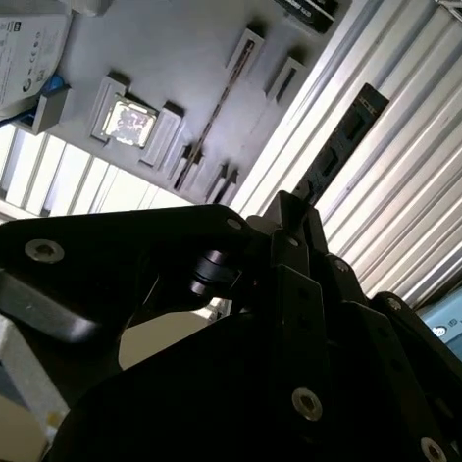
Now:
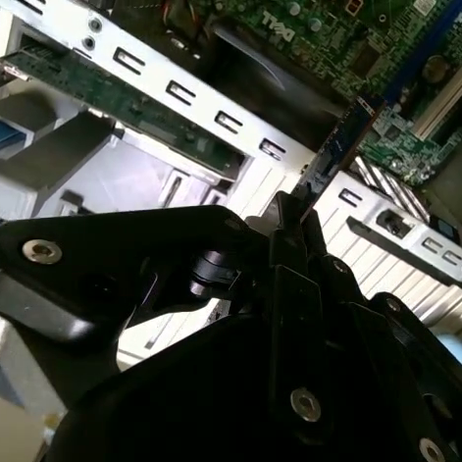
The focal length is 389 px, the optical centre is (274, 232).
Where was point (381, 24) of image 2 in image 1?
out of view
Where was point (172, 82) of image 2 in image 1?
out of view
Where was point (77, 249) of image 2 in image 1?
on the gripper
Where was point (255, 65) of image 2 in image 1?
out of view
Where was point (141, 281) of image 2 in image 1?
on the gripper
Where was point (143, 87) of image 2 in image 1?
out of view
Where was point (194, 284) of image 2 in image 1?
on the gripper
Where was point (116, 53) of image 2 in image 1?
out of view
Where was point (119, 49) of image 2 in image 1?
out of view
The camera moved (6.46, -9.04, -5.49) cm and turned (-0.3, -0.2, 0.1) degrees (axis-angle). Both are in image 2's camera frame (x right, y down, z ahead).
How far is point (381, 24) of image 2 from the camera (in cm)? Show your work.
Same point in image 1: out of view, so can't triangulate
Depth ≈ 28.5 cm
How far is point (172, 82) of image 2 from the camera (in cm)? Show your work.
Same point in image 1: out of view, so can't triangulate
Depth ≈ 15.4 cm
